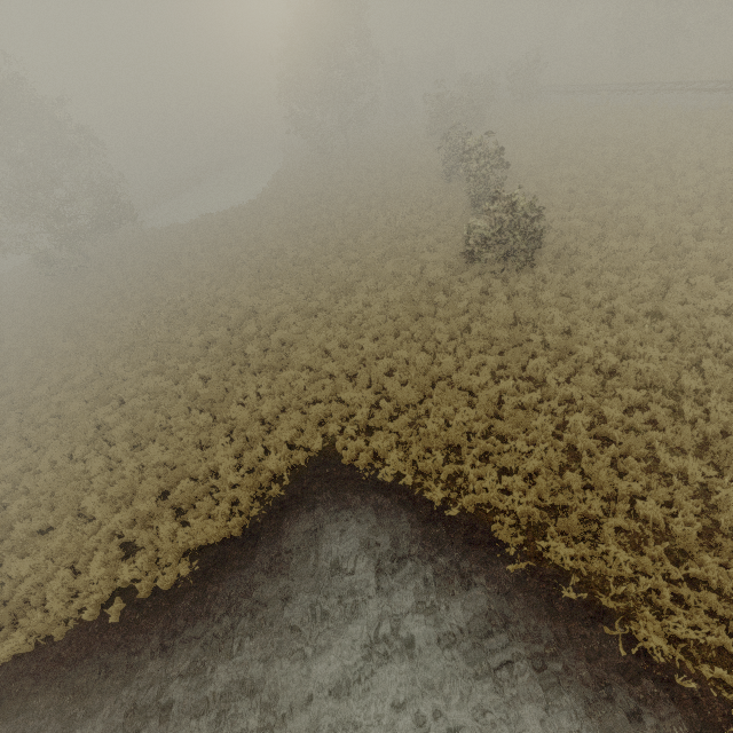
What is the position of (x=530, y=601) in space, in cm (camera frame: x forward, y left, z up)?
(698, -313, -449)

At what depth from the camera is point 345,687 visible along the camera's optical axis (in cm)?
688

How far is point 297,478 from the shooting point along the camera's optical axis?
10562 mm

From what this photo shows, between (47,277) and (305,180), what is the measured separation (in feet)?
89.9

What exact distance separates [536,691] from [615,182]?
21237 millimetres

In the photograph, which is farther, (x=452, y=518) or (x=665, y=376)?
(x=665, y=376)

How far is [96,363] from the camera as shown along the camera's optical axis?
19156 millimetres

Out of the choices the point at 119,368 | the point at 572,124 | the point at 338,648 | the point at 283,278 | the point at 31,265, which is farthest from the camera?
the point at 31,265

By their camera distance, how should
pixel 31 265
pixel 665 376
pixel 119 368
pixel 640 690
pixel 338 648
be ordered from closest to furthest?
pixel 640 690 → pixel 338 648 → pixel 665 376 → pixel 119 368 → pixel 31 265

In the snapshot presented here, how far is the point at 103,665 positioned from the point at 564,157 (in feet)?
99.1

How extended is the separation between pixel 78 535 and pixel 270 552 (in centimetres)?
648

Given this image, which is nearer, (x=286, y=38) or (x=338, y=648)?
(x=338, y=648)

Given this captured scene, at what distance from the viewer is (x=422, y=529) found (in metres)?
8.54

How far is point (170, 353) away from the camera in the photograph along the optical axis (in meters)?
18.2

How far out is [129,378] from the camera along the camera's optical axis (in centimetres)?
1744

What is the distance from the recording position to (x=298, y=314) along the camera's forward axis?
16969 millimetres

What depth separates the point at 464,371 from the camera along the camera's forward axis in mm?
11523

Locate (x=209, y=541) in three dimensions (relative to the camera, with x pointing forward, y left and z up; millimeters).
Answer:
(9461, 4065, -4509)

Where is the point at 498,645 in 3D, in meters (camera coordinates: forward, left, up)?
(6.68, -2.41, -5.09)

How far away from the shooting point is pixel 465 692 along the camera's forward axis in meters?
6.38

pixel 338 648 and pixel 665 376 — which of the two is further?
pixel 665 376
